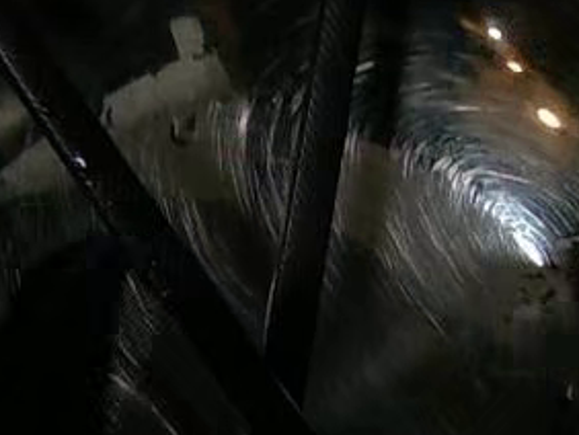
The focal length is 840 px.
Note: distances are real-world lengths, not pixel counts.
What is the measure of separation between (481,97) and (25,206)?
7.2cm

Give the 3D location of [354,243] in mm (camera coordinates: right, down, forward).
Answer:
(9, 4, 122)

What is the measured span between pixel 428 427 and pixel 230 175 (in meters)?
0.046

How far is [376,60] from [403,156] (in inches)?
0.62

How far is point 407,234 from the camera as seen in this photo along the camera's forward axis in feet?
0.409

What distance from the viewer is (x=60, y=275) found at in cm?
8.6

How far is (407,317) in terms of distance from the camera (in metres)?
0.121

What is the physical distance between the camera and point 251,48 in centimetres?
12.9

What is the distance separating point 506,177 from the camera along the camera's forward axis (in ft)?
0.424

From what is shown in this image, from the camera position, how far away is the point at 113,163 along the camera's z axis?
0.090 metres

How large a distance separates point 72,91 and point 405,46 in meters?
0.057

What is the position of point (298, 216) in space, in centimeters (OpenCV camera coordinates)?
(0.1, 0.0, 11.1)

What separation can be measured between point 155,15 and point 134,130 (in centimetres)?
1.9

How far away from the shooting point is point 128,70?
0.131m

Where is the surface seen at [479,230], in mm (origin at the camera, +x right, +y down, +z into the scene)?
(29, 2, 128)

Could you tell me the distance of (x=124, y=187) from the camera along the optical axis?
0.089 metres

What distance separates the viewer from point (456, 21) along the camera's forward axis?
0.421 ft
